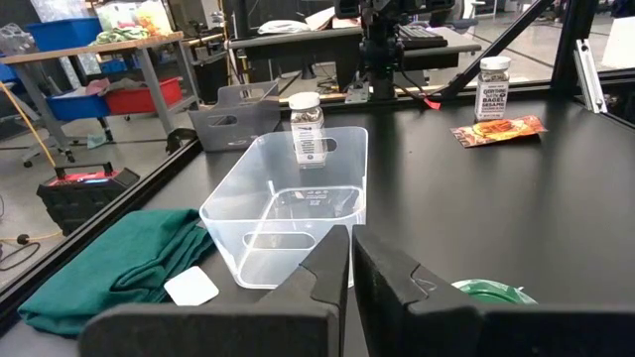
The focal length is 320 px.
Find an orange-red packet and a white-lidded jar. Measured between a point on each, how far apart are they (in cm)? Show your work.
Orange-red packet: pixel (490, 132), depth ≈ 51.9 cm
White-lidded jar: pixel (492, 87), depth ≈ 54.5 cm
Gap across the image ≈ 8.2 cm
Depth gap = 54.5 - 51.9 = 2.6 cm
Total distance = √(gap across the image² + depth gap²) = √(8.2² + 2.6²) = 8.6 cm
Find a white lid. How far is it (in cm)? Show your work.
Location: (303, 100)
Edges: (289, 101), (319, 101)
Apparent size = 319 - 289 = 30 px
Physical size ≈ 4.5 cm
Depth = focal length × physical size / apparent size = 320 × 4.5 / 30 = 48.0 cm
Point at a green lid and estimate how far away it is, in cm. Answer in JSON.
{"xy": [490, 292], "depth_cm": 13.3}
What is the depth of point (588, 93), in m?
0.575
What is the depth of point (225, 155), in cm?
59.6
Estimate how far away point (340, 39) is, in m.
0.991
